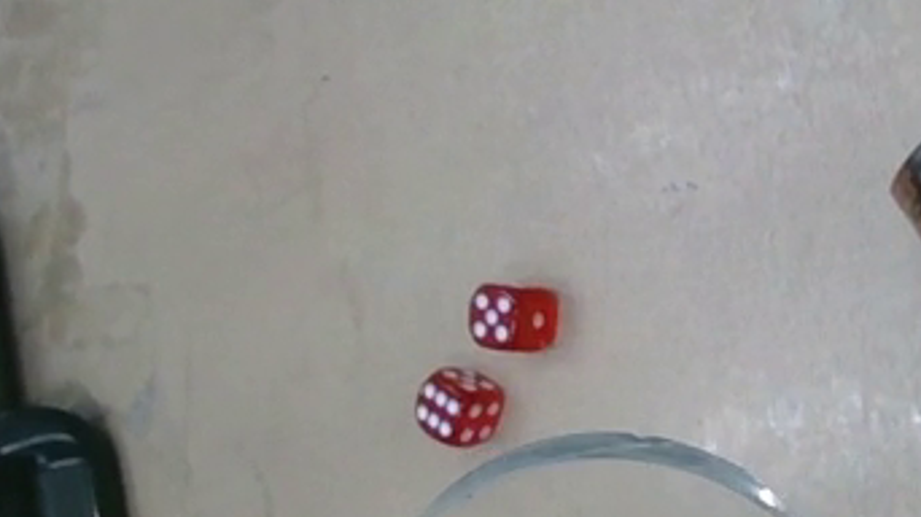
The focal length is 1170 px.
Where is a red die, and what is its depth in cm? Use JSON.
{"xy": [513, 313], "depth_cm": 30.9}
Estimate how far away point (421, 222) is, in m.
0.35
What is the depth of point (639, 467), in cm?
14.0
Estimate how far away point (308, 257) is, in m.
0.38
